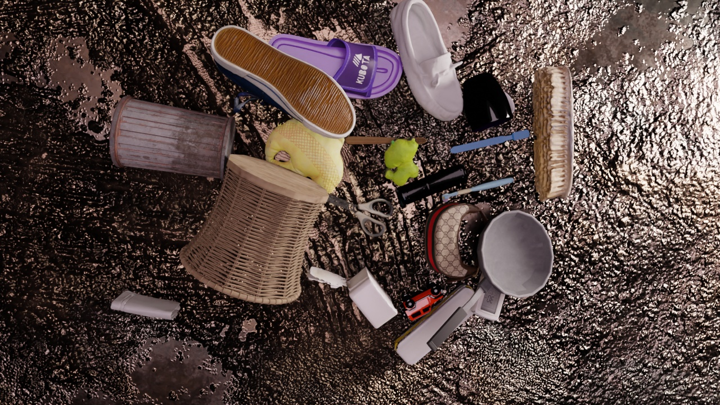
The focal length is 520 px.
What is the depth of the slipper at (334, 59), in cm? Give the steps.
Opposite edges: (270, 44), (402, 67)
Physical size parallel to the image plane ~ 25.5 cm
Size in pixels = sqrt((402 - 270)**2 + (67 - 44)**2) = 134 px
Depth = focal length * physical size / size in pixels = 520 * 25.5 / 134 = 99.0 cm
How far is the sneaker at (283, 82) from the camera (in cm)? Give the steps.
Opposite edges: (212, 37), (355, 123)
Physical size parallel to the image plane ~ 31.3 cm
Size in pixels = sqrt((355 - 212)**2 + (123 - 37)**2) = 167 px
Depth = focal length * physical size / size in pixels = 520 * 31.3 / 167 = 97.5 cm
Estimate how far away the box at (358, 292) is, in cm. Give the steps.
Opposite edges: (312, 266), (387, 321)
Physical size parallel to the image plane ~ 18.6 cm
Size in pixels = sqrt((387 - 312)**2 + (321 - 266)**2) = 93 px
Depth = focal length * physical size / size in pixels = 520 * 18.6 / 93 = 104.0 cm
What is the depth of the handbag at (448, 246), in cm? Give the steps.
Opposite edges: (455, 202), (455, 279)
Physical size parallel to the image plane ~ 15.9 cm
Size in pixels = 279 - 202 = 77 px
Depth = focal length * physical size / size in pixels = 520 * 15.9 / 77 = 107.4 cm
